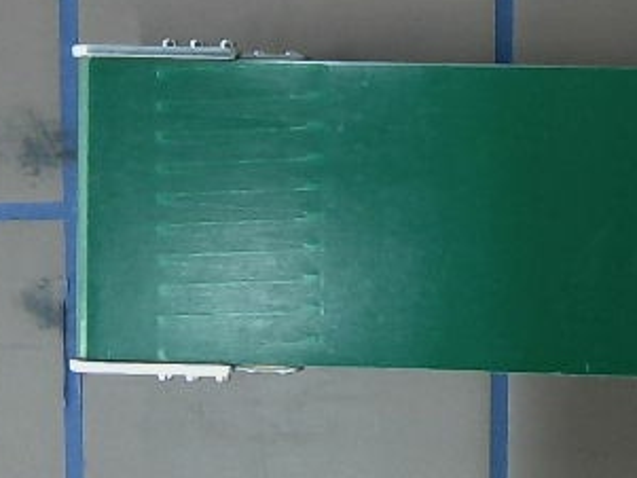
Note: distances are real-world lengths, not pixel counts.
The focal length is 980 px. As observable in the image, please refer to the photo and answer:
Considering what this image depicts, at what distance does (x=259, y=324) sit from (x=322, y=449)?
108 mm

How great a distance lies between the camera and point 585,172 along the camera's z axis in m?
0.459

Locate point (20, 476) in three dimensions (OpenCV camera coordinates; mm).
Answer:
(-168, 136, 587)

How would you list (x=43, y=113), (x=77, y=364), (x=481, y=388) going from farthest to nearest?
(x=43, y=113)
(x=481, y=388)
(x=77, y=364)

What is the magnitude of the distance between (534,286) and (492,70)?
0.348 feet

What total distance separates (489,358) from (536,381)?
79mm

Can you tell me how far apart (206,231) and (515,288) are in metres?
0.153

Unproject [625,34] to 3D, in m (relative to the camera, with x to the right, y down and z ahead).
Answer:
(0.167, -0.112, 0.518)

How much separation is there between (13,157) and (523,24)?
0.295 metres

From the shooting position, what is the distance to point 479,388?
1.772ft

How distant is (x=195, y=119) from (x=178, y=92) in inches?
0.61

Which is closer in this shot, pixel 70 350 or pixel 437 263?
pixel 437 263

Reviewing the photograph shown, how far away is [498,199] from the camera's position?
1.530ft

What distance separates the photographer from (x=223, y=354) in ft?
1.611

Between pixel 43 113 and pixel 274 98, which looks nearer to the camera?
pixel 274 98

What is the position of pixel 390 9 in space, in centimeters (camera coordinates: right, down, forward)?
(4.0, -12.7, 53.9)

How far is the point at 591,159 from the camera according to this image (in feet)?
1.502

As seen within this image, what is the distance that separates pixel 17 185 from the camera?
579 millimetres

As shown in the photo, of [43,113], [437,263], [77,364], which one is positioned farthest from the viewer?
[43,113]

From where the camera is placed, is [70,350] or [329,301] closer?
[329,301]

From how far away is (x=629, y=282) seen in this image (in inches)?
18.00

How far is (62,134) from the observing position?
1.882 ft

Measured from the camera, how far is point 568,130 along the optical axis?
0.459 metres
